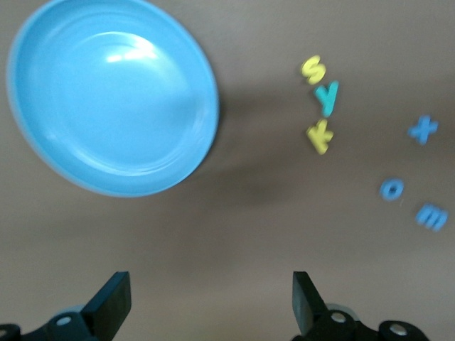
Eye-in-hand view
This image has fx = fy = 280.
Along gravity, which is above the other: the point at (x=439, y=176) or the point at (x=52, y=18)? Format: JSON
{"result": "point at (x=52, y=18)"}
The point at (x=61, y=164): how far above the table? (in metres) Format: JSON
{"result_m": 0.023}
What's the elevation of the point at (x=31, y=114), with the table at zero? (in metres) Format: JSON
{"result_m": 0.021}
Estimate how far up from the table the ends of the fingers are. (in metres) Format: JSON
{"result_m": 0.176}
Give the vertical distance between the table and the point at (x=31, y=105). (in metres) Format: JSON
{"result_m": 0.020}
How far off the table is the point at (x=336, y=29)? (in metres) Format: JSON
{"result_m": 0.000}
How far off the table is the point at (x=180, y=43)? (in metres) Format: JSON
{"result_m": 0.020}
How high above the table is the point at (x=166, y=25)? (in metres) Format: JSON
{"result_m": 0.022}
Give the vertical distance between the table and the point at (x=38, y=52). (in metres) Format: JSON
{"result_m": 0.018}
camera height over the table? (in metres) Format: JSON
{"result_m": 0.304}
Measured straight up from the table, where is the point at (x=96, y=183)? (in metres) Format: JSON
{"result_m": 0.020}
